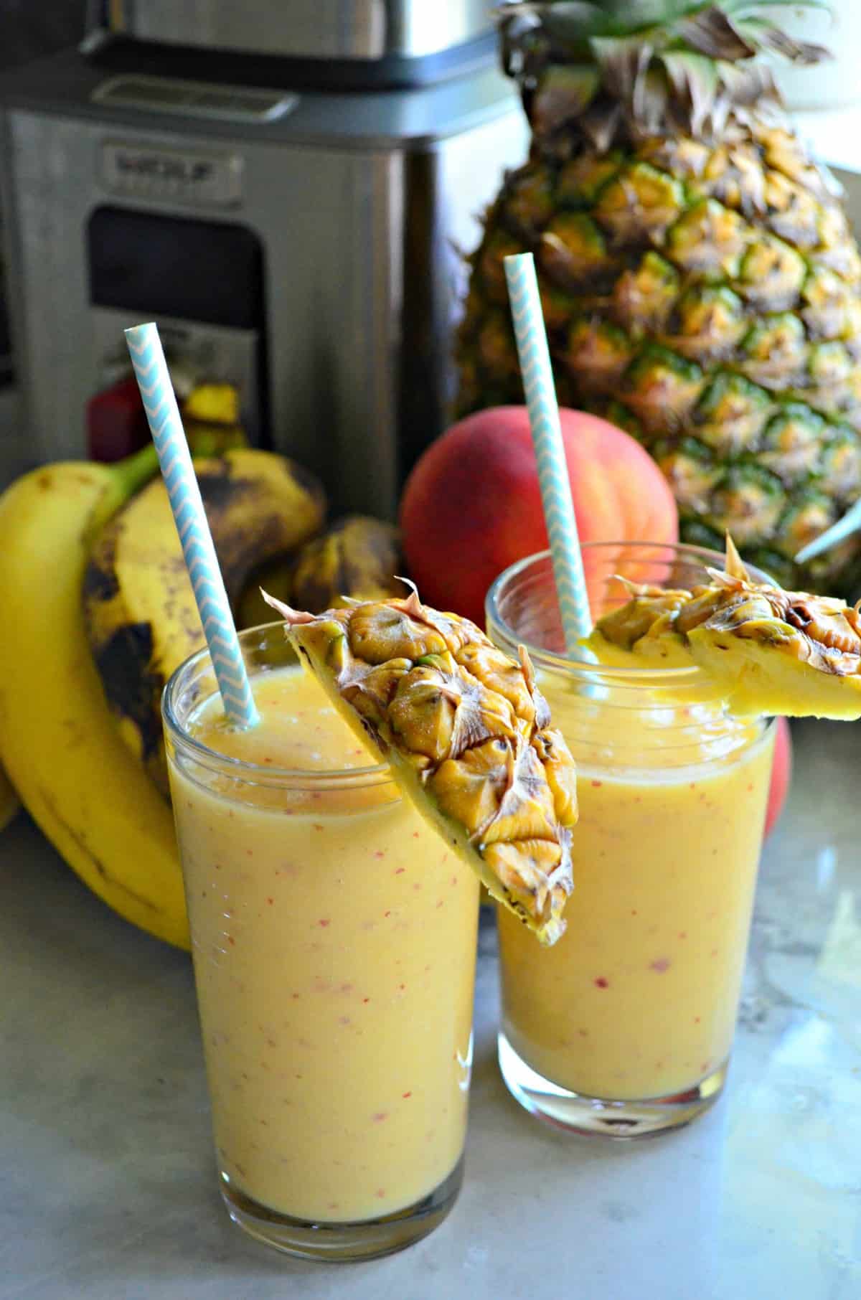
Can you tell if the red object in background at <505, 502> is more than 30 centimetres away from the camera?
yes
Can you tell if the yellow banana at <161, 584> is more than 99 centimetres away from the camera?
no
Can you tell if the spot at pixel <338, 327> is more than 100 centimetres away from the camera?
no
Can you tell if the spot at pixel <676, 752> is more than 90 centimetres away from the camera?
no
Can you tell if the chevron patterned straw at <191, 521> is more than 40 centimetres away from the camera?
yes
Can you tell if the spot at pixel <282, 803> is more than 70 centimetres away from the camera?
no
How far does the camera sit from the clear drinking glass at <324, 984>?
Roughly 49.8 centimetres.
